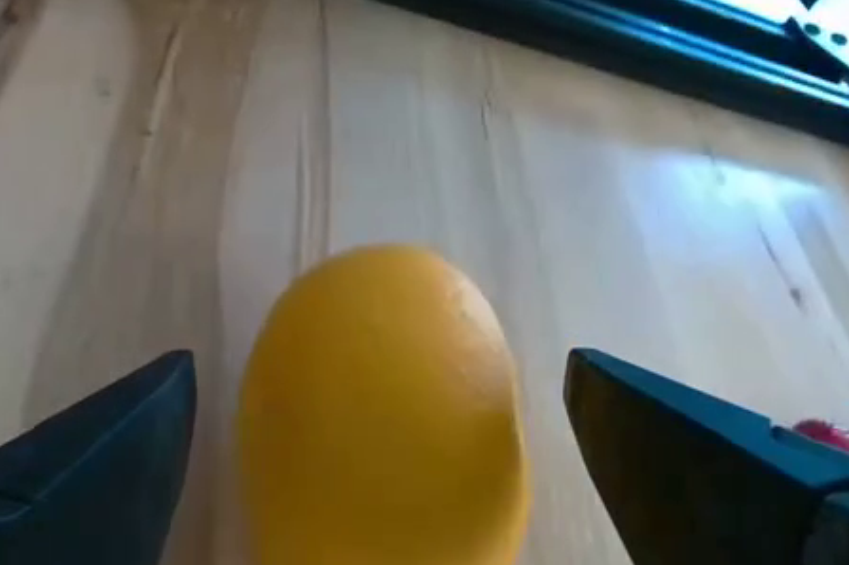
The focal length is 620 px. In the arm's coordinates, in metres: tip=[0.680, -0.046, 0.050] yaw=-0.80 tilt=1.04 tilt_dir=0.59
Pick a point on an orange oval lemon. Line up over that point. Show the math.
Orange oval lemon: pixel (383, 410)
Where the gripper would land: (395, 376)
Offset right in the image: about -0.004 m
Offset up in the image: about -0.009 m
Image right, in the arm's axes = (cos(yaw), sin(yaw)) = (cos(-0.80), sin(-0.80)) = (0.697, -0.717)
Image up, in the arm's axes = (-sin(yaw), cos(yaw)) = (0.717, 0.697)
Move = offset right * image right + offset up * image up = -0.004 * (0.697, -0.717) + (-0.009) * (0.717, 0.697) = (-0.009, -0.003) m
New position = tip + move = (0.680, -0.046) + (-0.009, -0.003) = (0.671, -0.049) m
Distance to move = sqrt((-0.009)^2 + (-0.003)^2) = 0.009 m
Lined up before moving (within 0.02 m)? 0.009 < 0.02, so yes
